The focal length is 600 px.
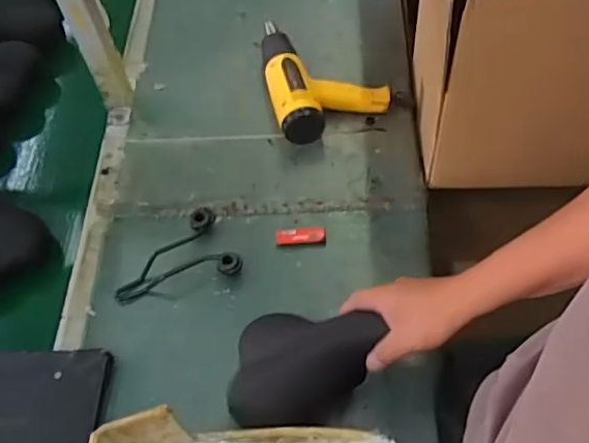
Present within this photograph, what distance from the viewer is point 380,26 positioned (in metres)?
1.138

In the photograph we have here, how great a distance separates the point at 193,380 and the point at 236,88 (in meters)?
0.542

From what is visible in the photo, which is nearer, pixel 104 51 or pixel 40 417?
pixel 40 417

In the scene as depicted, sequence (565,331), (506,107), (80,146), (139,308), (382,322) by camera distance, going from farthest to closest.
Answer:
1. (80,146)
2. (139,308)
3. (506,107)
4. (382,322)
5. (565,331)

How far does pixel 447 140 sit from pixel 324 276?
26.4 centimetres

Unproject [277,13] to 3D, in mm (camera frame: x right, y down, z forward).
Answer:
(-32, -406, 1165)

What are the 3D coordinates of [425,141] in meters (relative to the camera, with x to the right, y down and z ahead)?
(0.205, -0.125, 0.926)

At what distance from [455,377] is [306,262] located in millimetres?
265

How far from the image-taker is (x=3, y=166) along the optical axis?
103.1 cm

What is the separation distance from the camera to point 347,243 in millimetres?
900

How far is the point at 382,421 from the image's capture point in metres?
0.770

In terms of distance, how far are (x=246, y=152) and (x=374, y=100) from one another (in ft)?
0.775

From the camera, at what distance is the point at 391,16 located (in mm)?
1152

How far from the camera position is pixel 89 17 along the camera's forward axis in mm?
932

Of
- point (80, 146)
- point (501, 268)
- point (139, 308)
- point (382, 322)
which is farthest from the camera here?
point (80, 146)

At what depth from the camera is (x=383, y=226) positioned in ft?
2.920

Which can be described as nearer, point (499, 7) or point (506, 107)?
point (499, 7)

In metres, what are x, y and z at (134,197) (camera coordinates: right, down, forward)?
(-0.253, -0.038, 0.939)

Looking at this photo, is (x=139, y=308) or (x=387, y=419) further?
(x=139, y=308)

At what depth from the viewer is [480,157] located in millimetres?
829

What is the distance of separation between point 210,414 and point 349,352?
234mm

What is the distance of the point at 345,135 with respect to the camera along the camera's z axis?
1.010 meters

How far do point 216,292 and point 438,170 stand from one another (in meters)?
0.375
